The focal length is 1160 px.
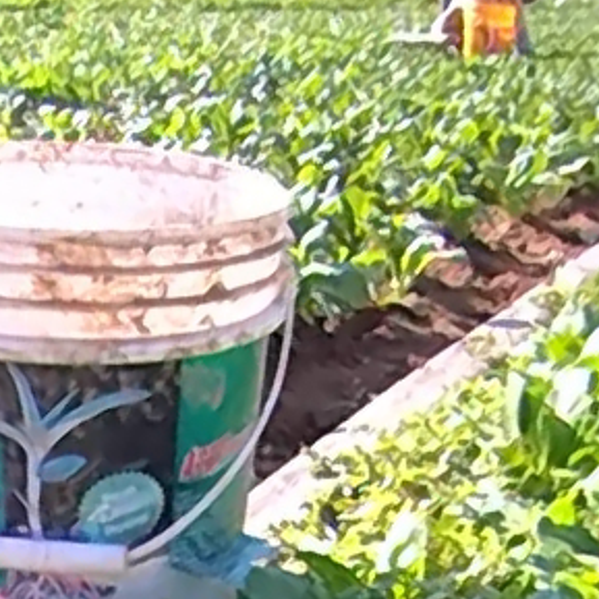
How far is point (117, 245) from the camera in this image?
694mm

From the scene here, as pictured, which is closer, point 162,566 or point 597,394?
point 162,566

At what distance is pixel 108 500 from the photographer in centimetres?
75.0

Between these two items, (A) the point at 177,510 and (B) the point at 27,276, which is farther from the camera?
(A) the point at 177,510

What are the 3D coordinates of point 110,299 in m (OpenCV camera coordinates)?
(-0.115, 0.000, 0.702)

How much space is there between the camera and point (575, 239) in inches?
93.41

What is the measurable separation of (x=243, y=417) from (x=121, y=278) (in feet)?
0.53

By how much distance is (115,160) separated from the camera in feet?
3.09

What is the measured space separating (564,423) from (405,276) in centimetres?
79.8

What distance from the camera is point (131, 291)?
706 millimetres

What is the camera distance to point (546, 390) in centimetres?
122.4

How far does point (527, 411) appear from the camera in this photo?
117.3 centimetres

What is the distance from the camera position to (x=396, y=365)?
63.54 inches

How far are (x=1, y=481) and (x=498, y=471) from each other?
0.51 m

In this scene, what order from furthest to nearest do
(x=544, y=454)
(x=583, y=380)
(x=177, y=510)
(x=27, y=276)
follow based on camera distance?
(x=583, y=380) > (x=544, y=454) > (x=177, y=510) > (x=27, y=276)

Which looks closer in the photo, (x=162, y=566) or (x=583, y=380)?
(x=162, y=566)

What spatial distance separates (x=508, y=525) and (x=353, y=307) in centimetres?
79.8

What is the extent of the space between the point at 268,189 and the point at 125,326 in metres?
0.22

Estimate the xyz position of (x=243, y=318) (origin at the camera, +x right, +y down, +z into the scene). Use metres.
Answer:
(-0.037, 0.012, 0.762)

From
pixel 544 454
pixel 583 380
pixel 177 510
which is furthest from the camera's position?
pixel 583 380

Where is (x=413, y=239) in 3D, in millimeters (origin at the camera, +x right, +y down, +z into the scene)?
(183, -95, 1886)

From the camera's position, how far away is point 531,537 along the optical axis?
0.90m

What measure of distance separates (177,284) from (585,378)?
636 millimetres
